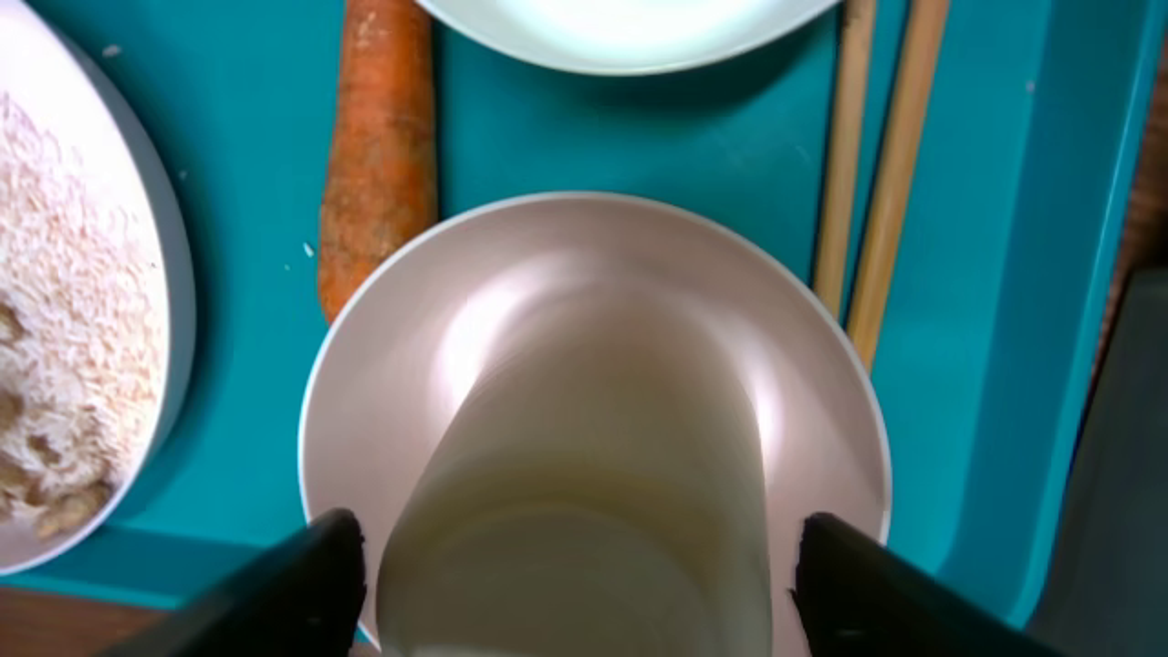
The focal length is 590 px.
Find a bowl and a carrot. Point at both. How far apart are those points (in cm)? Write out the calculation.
Bowl: pixel (561, 274), depth: about 12.8 cm
Carrot: pixel (378, 208), depth: about 13.6 cm
Offset across the image: about 4.5 cm
Depth offset = 13.6 - 12.8 = 0.8 cm
Distance = sqrt(offset across the image^2 + depth offset^2) = sqrt(4.5^2 + 0.8^2) = 4.6 cm
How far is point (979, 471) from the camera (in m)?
0.152
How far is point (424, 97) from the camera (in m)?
0.142
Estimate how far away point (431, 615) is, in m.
0.082
